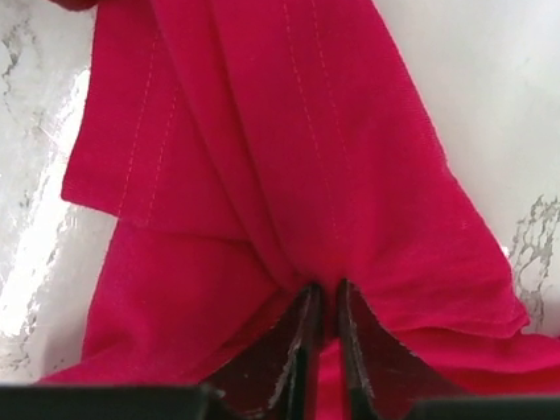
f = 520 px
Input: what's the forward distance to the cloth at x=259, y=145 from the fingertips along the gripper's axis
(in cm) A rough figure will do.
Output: 2 centimetres
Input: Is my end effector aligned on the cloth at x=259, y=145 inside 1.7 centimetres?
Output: No
